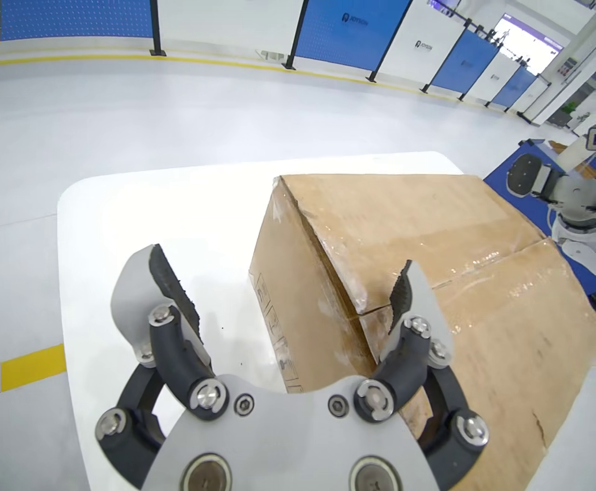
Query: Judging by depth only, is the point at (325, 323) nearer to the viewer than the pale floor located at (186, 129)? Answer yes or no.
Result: Yes.
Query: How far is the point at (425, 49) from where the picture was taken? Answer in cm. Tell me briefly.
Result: The point at (425, 49) sits 318.0 cm from the camera.
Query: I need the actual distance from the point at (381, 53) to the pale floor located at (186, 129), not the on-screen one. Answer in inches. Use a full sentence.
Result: The 3D distance between the point at (381, 53) and the pale floor located at (186, 129) comes to 124.5 in.
